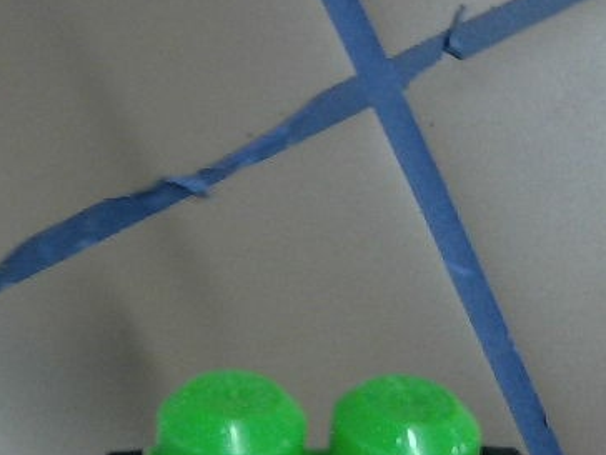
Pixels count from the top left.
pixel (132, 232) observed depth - 22.1 cm
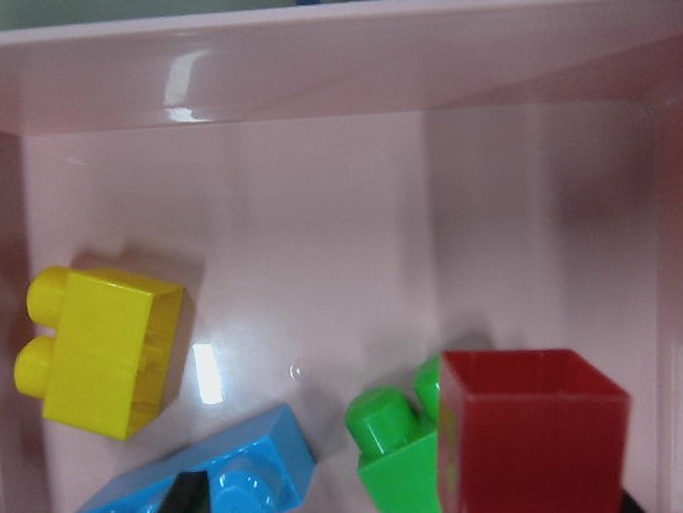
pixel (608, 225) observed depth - 24.9 cm
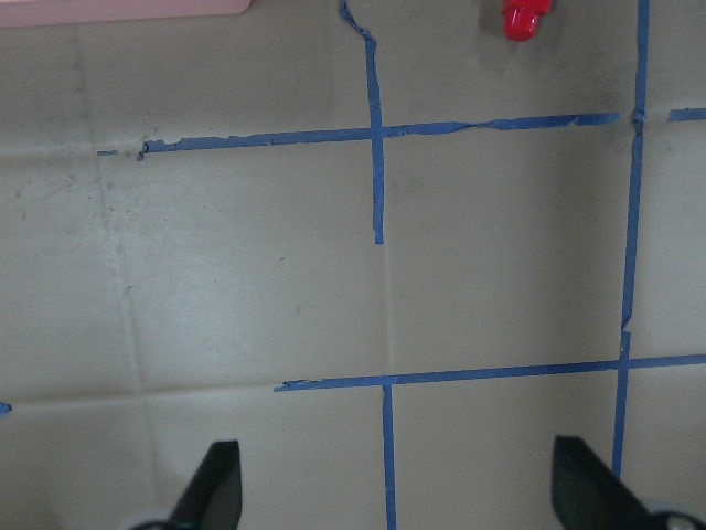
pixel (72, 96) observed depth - 45.0 cm
